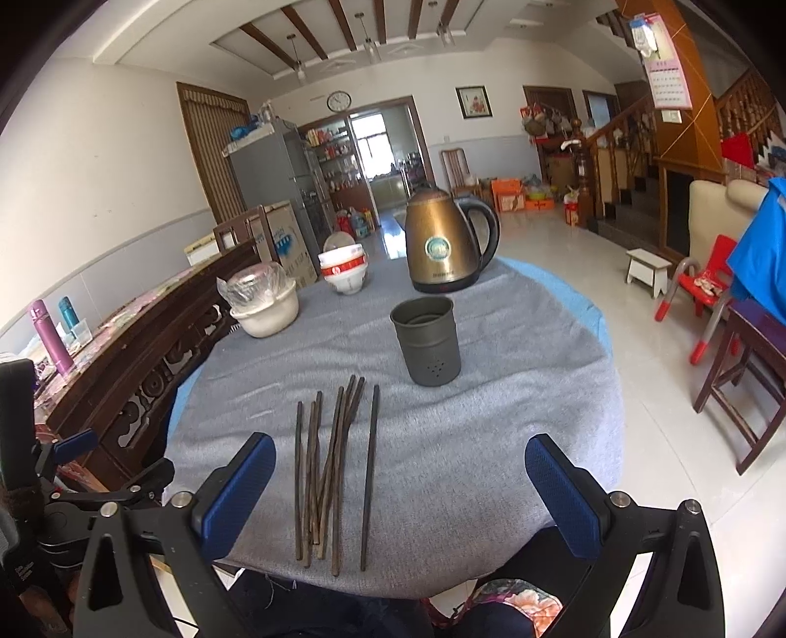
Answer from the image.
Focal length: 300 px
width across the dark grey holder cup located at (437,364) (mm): 71
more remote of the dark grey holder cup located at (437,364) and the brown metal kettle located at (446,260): brown metal kettle
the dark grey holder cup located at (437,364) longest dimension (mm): 121
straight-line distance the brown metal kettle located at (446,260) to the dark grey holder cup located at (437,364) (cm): 28.8
